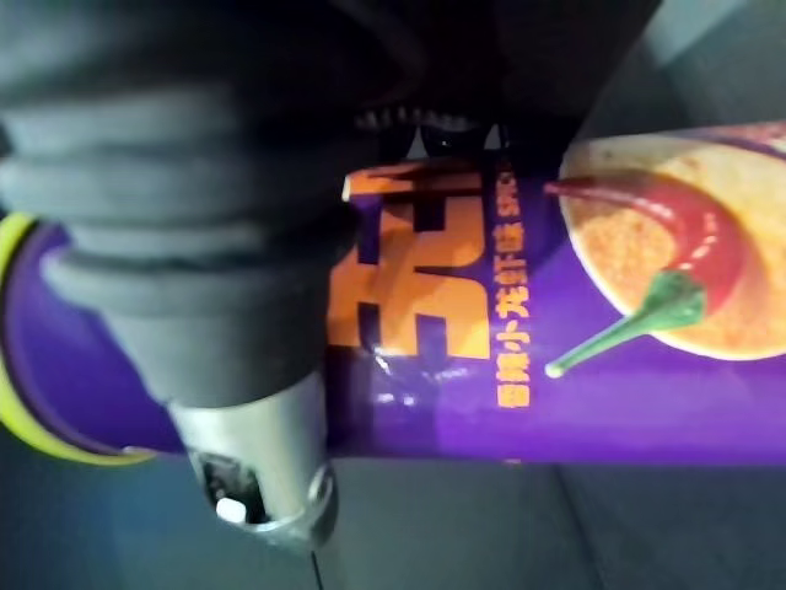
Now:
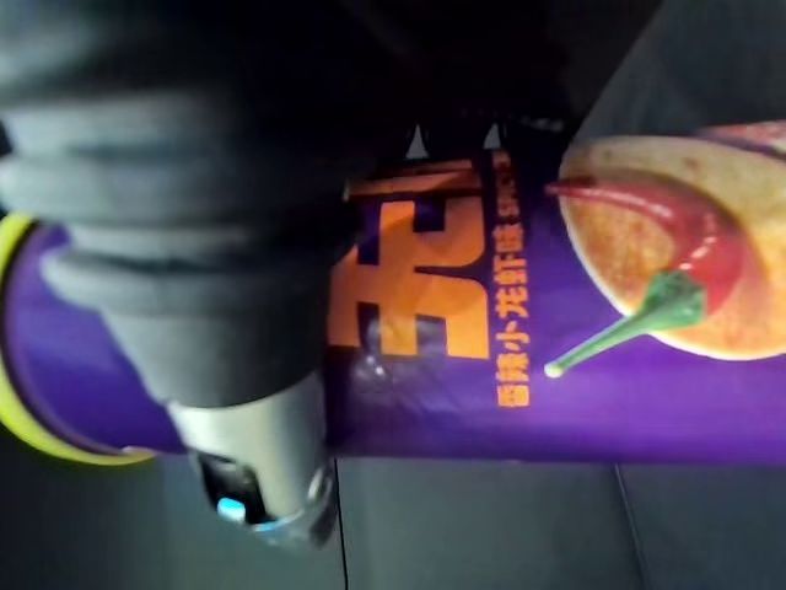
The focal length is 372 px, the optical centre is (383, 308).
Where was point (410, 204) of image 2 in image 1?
moved
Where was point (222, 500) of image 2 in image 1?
on the gripper
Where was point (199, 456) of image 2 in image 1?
on the gripper
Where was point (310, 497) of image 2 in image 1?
on the gripper
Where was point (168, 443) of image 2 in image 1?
on the gripper
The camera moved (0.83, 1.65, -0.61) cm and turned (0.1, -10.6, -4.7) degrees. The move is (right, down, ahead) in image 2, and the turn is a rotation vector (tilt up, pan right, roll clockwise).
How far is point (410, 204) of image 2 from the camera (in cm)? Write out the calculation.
Match in image 1: it moved, so can't triangulate
Estimated depth ≈ 7.6 cm
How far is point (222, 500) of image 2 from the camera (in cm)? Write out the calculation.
Match in image 1: it moves with the camera, so can't triangulate
Estimated depth ≈ 7.8 cm
